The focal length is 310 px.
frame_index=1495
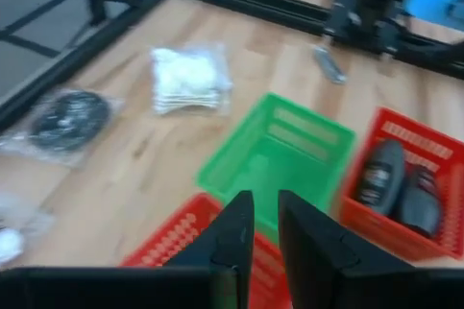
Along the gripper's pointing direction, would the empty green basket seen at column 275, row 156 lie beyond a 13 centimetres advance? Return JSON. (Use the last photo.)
{"value": true}

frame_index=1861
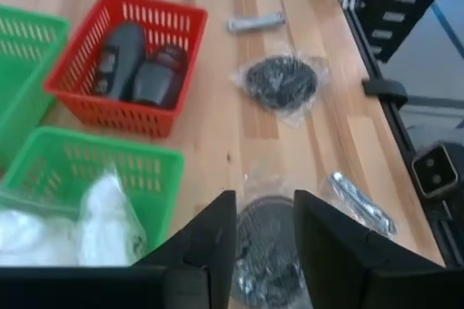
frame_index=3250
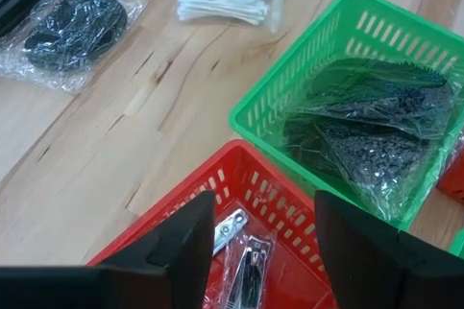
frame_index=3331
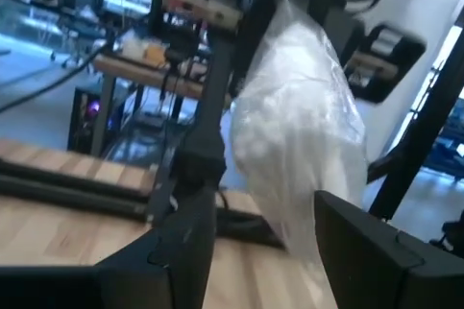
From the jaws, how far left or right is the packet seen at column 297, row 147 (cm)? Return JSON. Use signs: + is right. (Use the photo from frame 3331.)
{"right_cm": 1.2}

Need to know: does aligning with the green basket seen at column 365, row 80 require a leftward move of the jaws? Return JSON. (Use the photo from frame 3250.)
{"value": false}

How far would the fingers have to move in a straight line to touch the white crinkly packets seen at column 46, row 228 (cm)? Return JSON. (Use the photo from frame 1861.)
{"value_cm": 17.3}

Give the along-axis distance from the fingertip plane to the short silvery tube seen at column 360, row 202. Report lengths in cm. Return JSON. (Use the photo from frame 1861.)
{"value_cm": 16.9}

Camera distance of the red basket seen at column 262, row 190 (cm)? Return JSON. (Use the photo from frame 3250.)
{"value_cm": 18.5}

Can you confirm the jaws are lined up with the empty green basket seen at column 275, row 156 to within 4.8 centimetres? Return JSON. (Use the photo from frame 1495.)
{"value": false}

